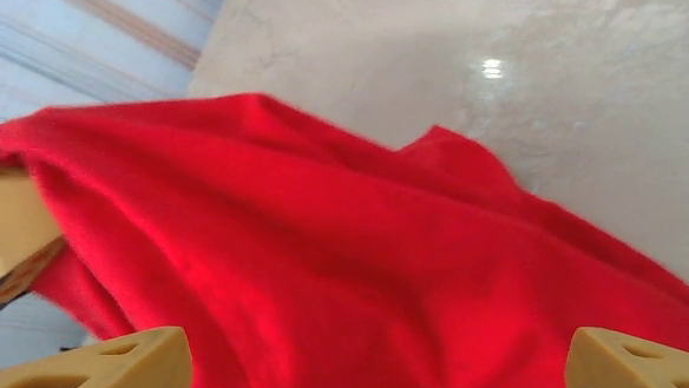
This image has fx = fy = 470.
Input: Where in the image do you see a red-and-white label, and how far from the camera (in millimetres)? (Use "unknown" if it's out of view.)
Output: unknown
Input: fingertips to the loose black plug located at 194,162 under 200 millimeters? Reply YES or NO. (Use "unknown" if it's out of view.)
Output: unknown
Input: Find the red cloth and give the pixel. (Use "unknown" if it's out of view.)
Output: 389,291
